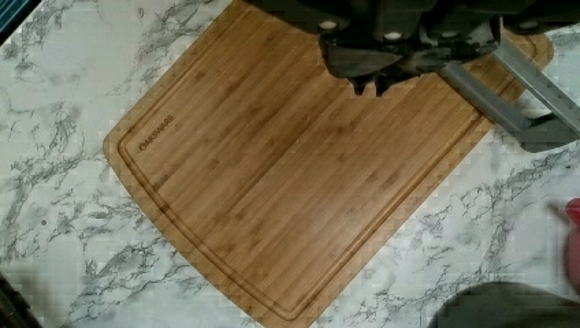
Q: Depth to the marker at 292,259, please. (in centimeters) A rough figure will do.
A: This image doesn't seem to have a marker in it.
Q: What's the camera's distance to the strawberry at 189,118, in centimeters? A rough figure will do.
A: I can't answer that: there isn't a strawberry in the photo.
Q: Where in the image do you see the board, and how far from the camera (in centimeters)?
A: 274,178, 44 centimetres
